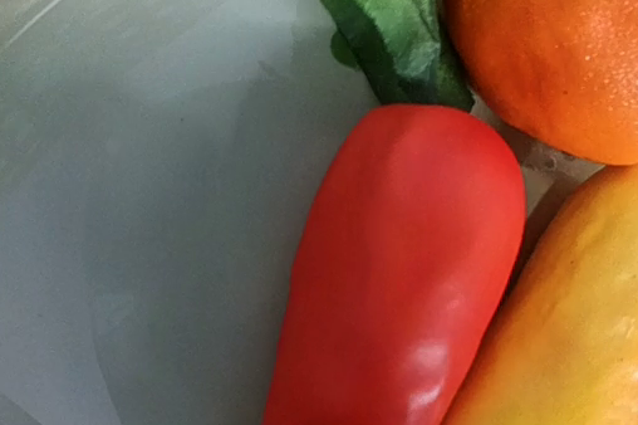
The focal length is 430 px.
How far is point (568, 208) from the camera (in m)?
0.091
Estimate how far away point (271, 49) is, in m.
0.098
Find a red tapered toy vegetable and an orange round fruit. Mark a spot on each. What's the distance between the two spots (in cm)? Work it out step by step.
Red tapered toy vegetable: at (405, 258), depth ≈ 6.9 cm
Orange round fruit: at (584, 53), depth ≈ 5.9 cm
Difference in the image plane ≈ 5.0 cm
Depth difference = 6.9 − 5.9 = 1.0 cm
Straight-line distance = √(difference in the image plane² + depth difference²) = √(5.0² + 1.0²) = 5.1 cm
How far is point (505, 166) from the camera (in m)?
0.068
